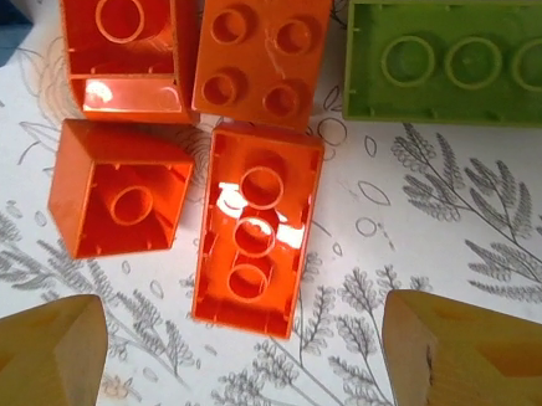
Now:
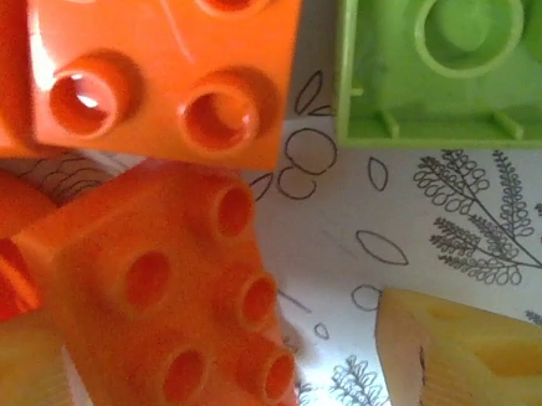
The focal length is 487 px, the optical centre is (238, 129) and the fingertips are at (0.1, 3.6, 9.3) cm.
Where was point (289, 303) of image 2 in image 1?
[317, 228]
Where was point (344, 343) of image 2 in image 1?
[351, 258]
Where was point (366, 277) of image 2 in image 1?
[364, 212]
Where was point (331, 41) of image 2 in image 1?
[344, 70]
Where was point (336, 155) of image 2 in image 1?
[346, 134]
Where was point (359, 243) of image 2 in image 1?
[360, 190]
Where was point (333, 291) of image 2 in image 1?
[345, 221]
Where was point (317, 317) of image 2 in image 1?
[335, 239]
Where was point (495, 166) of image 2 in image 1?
[438, 144]
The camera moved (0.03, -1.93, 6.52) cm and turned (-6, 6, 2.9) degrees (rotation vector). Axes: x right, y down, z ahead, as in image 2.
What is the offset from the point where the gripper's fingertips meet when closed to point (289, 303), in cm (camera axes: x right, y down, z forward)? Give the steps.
In image 1: (317, 228)
Lens distortion: small
With the camera's turn undone = (317, 228) rotated by (6, -6, -2.9) degrees = (268, 172)
Parallax in y = 172 - 303 = -131 px
Pixels from centre = 172 - 129 = 43 px
Depth = (focal length * move down - pixels from centre * move ahead) / parallax = (487 * (-1.93) - 43 * 6.52) / (-131) = (-939.91 - 280.36) / (-131) = -1220.27 / (-131) = 9.3 cm
Right of the camera = (x - centre x) * depth / focal length = (289 - 238) * 9.3 / 487 = 1.0 cm
Down from the camera = (y - centre y) * depth / focal length = (303 - 129) * 9.3 / 487 = 3.3 cm
Offset = (right, down, depth) - fingertips = (1.0, 3.3, 9.3) - (0.1, 3.6, 9.3) = (0.9, -0.3, 0.0) cm
Between the fingers? yes
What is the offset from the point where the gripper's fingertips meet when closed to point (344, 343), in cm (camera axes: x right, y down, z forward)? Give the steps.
In image 1: (351, 258)
Lens distortion: small
With the camera's turn undone = (351, 258) rotated by (6, -6, -2.9) degrees = (301, 198)
Parallax in y = 198 - 343 = -145 px
Pixels from centre = 198 - 129 = 69 px
Depth = (focal length * move down - pixels from centre * move ahead) / parallax = (487 * (-1.93) - 69 * 6.52) / (-145) = (-939.91 - 449.88) / (-145) = -1389.79 / (-145) = 9.6 cm
Right of the camera = (x - centre x) * depth / focal length = (344 - 238) * 9.6 / 487 = 2.1 cm
Down from the camera = (y - centre y) * depth / focal length = (343 - 129) * 9.6 / 487 = 4.2 cm
Offset = (right, down, depth) - fingertips = (2.1, 4.2, 9.6) - (0.1, 3.6, 9.3) = (2.0, 0.6, 0.3) cm
Between the fingers? yes
